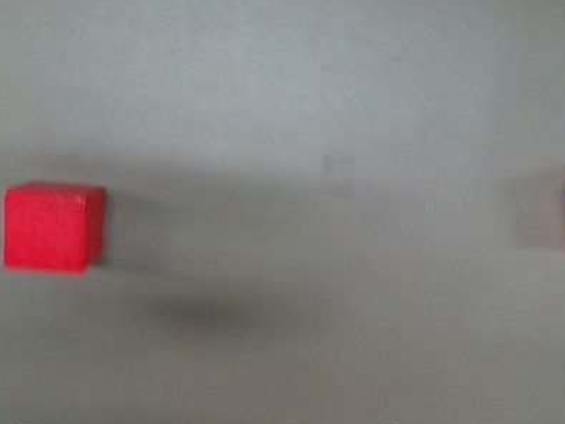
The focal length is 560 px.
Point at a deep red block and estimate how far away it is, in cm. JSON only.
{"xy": [53, 220], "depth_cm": 33.8}
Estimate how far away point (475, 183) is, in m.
0.393
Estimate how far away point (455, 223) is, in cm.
39.8
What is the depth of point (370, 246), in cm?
39.9
